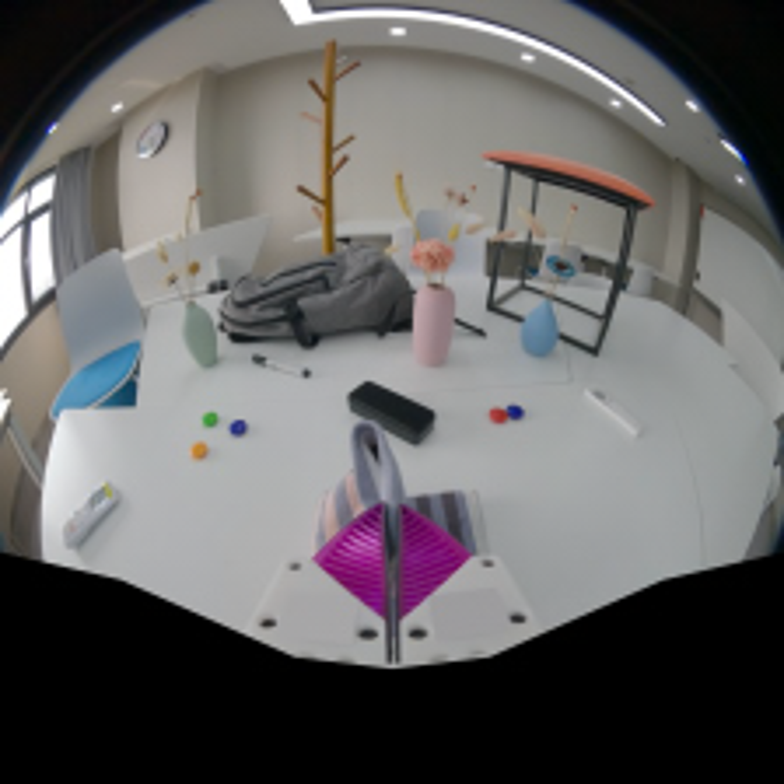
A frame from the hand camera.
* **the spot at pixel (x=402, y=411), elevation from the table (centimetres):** 3.2
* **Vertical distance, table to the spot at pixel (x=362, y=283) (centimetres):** 11.7
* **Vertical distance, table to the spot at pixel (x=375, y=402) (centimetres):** 3.3
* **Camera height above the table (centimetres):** 32.3
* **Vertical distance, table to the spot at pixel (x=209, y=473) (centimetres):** 0.0
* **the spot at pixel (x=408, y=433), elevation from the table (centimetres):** 2.2
